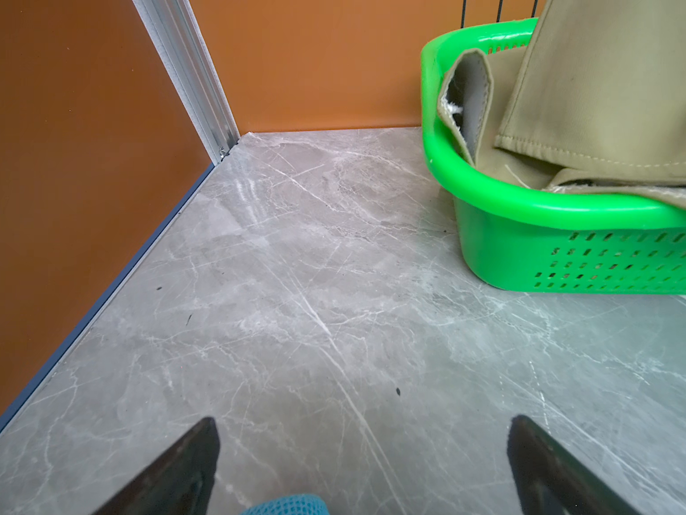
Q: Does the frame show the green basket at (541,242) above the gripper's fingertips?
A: Yes
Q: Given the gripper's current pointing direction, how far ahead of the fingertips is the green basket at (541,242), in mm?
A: About 82 millimetres
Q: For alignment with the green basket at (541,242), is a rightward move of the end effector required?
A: Yes
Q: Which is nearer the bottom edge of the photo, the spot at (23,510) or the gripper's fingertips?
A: The spot at (23,510)
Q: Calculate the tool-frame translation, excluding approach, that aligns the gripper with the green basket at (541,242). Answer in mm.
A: Right 91 millimetres, then up 26 millimetres
